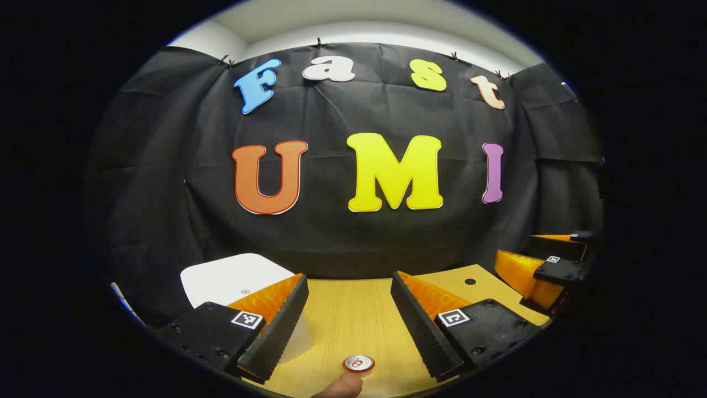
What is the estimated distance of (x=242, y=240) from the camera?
2.089 ft

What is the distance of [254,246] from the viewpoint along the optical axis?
638 mm

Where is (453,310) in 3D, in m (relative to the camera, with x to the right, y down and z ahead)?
(0.053, 0.064, 0.064)

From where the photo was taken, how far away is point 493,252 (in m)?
0.594

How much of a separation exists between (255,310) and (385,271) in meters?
0.621

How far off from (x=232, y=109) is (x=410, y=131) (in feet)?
2.787

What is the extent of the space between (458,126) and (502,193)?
380mm

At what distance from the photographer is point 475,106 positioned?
53.2 centimetres

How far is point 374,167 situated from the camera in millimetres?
577

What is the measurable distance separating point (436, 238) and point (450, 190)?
0.693 feet

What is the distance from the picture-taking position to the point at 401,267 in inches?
24.23

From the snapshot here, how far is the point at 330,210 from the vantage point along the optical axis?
62.0 centimetres

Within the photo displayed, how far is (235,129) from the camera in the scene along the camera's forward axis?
0.622 metres

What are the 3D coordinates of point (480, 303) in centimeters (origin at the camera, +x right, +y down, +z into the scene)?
(7.1, 6.3, 6.2)

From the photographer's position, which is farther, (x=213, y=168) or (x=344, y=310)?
(x=213, y=168)

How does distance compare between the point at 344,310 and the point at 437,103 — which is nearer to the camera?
the point at 344,310

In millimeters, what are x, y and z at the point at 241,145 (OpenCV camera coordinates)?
(-477, -277, 622)

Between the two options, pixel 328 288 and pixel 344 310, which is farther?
pixel 328 288

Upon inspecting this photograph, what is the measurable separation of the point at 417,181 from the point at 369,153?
0.195m

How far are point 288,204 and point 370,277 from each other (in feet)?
1.450

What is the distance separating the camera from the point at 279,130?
625 millimetres
